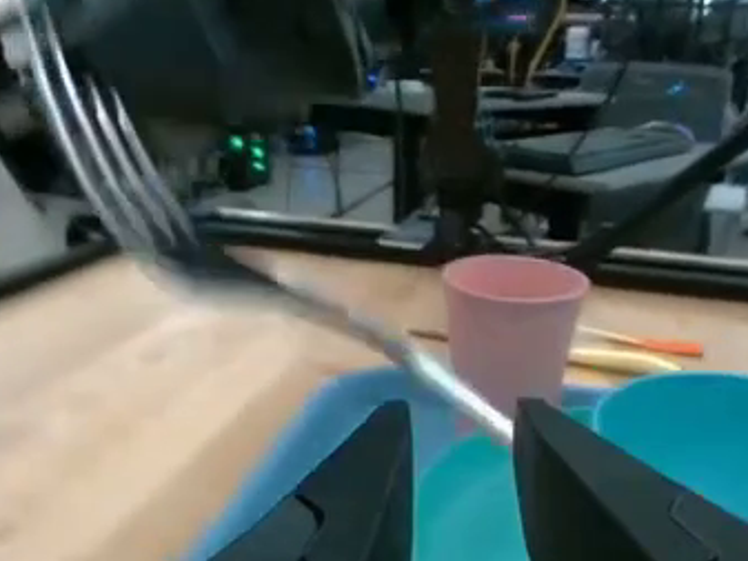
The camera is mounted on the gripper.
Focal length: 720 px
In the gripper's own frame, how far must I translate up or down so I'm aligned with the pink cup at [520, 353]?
Down 103 millimetres.

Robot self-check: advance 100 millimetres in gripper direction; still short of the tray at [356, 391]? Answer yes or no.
Yes.

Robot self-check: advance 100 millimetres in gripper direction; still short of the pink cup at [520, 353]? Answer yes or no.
Yes.

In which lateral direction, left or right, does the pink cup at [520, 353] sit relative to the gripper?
right

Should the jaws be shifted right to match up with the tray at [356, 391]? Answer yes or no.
No.

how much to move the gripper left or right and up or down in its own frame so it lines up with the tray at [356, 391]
Left 33 millimetres, down 160 millimetres.

